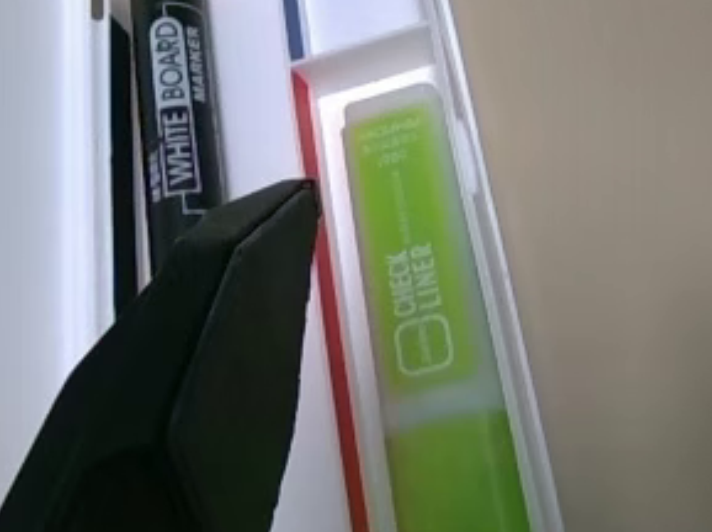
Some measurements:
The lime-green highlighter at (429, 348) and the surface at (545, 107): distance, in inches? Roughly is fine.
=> Around 3 inches.
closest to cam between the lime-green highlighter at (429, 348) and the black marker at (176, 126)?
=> The lime-green highlighter.
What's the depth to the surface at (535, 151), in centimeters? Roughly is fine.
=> Around 23 centimeters.
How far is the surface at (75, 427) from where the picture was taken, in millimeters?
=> Around 87 millimeters.
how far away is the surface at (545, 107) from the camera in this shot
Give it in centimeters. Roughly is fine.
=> Around 23 centimeters.
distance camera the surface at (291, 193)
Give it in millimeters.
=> Around 121 millimeters.
